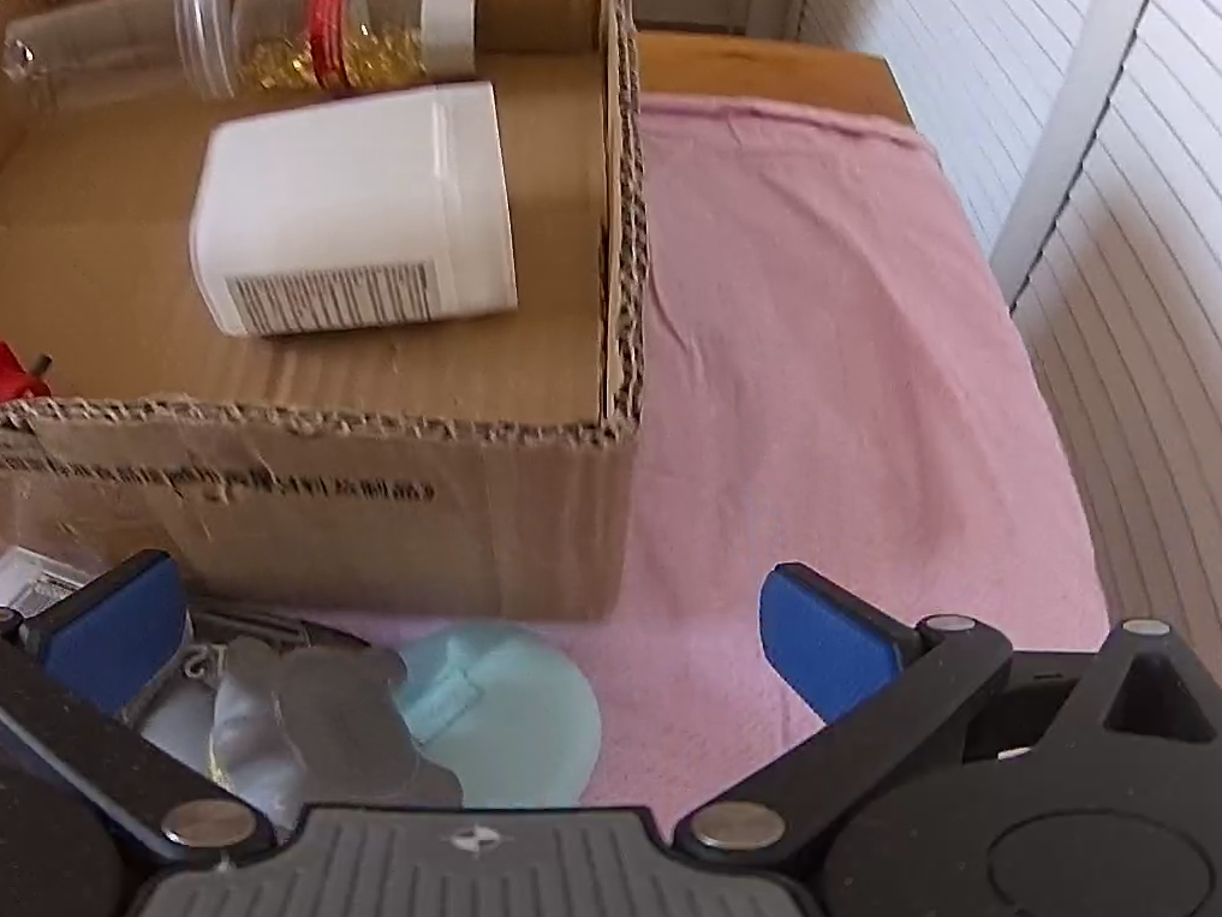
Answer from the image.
**Question:** A graduated filter darkens the photo progressively toward its bottom edge. Which of the white jar or the pill bottle at column 351, row 36 gets darkened more?
1. the pill bottle
2. the white jar
**Answer:** 2. the white jar

**Question:** If the white jar were pushed sideways toward the image's middle, would it go left or right?
1. left
2. right
**Answer:** 2. right

**Question:** To slip past the open cardboard box at column 219, row 495 without contact, should the gripper travel along the right or left part of the frame?
1. right
2. left
**Answer:** 1. right

